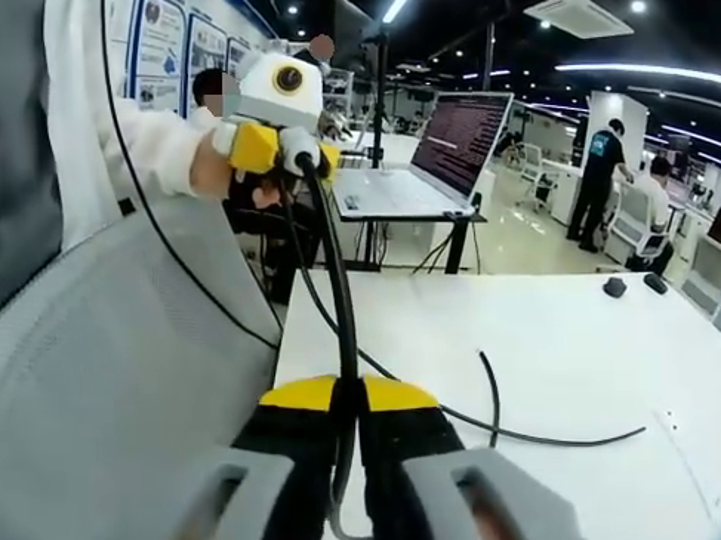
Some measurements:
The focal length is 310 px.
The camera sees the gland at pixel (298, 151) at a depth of 0.14 m.
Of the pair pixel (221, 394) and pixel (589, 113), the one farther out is pixel (589, 113).
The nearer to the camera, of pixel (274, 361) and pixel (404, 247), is pixel (274, 361).
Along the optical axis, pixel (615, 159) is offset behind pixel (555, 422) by 2.00 m.
